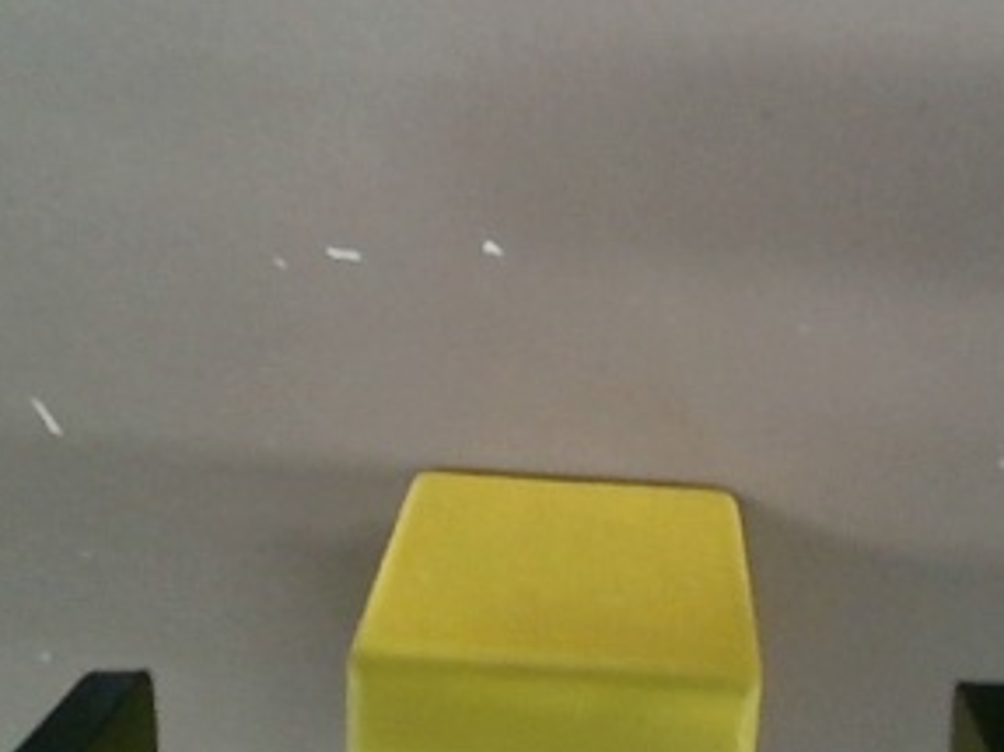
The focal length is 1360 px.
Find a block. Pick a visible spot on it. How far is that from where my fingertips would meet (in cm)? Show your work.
Where the fingertips would meet: at (566, 715), depth ≈ 16.4 cm
Block: at (554, 743), depth ≈ 16.4 cm
Ahead = object depth − fingertip depth = 16.4 − 16.4 = 0.0 cm
Right of the fingertips ≈ -0.2 cm
Down from the fingertips ≈ 0.4 cm
Distance = √(ahead² + right² + down²) = √(0.0² + (-0.2)² + 0.4²) = 0.4 cm
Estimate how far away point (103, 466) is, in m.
0.210
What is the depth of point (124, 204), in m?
0.198
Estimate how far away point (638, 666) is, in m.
0.165
